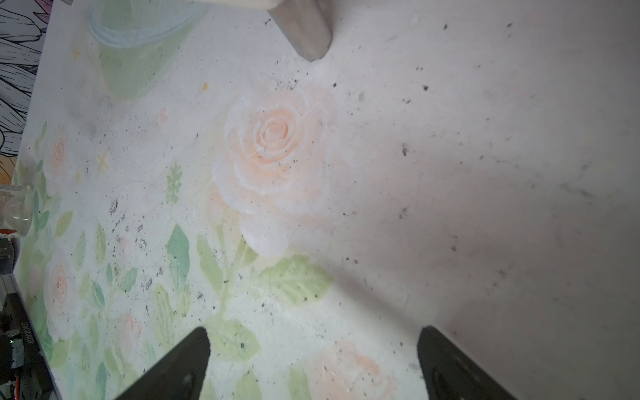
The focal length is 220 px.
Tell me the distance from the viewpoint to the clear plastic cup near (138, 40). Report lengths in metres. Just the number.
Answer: 0.244
